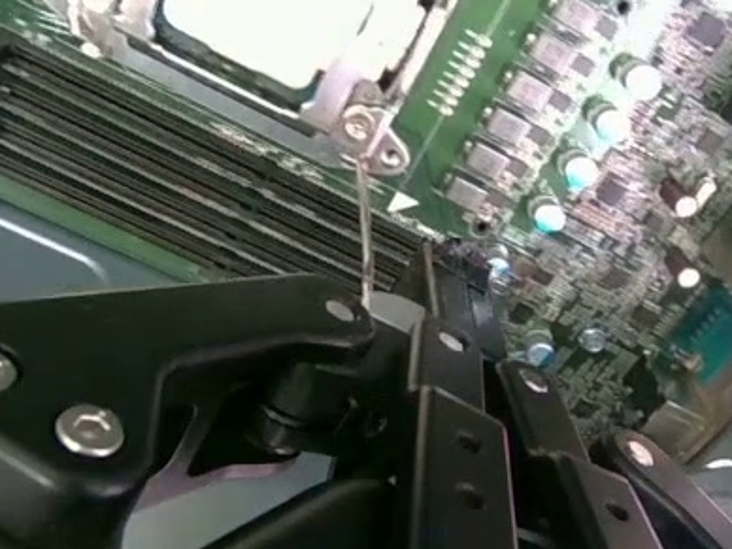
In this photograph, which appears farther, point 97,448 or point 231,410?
point 231,410

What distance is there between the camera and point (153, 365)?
0.276 ft

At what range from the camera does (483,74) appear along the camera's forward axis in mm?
195

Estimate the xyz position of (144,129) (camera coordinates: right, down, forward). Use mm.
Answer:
(-59, -38, 204)

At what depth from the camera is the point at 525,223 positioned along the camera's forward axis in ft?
0.697

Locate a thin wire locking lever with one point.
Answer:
[363, 212]

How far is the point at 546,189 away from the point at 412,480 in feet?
0.465

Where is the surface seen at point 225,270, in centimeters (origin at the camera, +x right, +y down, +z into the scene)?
(-4.1, -0.1, 22.2)

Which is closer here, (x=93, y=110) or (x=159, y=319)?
(x=159, y=319)

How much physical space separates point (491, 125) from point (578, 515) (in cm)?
12.6

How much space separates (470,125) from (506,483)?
13.2cm

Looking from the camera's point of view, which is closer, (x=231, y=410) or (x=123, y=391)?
(x=123, y=391)

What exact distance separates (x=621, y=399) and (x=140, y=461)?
198mm

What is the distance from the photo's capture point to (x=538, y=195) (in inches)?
8.19

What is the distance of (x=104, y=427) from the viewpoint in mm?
72

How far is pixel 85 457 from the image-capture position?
6.8 centimetres

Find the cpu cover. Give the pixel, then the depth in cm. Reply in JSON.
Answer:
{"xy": [351, 70], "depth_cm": 18.9}

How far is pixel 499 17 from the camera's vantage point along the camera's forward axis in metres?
0.189

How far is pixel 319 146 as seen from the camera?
20.3 cm
